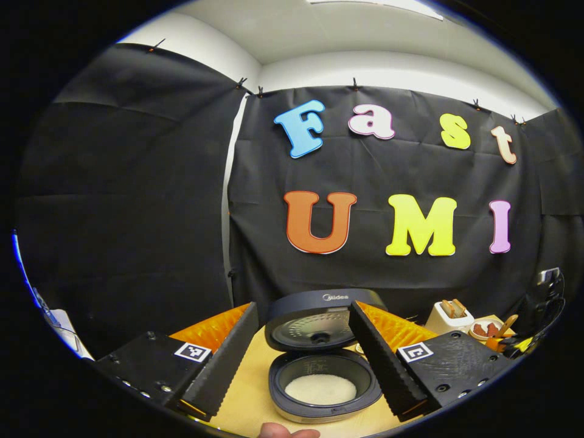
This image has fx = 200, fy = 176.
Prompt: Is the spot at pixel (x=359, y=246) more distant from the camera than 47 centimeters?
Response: yes

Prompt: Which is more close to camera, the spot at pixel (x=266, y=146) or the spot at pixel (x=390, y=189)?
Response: spot at pixel (x=390, y=189)

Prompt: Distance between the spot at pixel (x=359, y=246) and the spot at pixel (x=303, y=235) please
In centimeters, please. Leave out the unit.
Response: 25

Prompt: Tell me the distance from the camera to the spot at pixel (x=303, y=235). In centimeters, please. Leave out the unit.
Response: 86

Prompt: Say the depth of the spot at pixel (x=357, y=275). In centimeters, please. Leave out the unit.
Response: 77

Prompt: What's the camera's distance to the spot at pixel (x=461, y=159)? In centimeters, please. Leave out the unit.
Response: 62

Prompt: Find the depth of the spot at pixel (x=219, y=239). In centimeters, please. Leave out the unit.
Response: 87

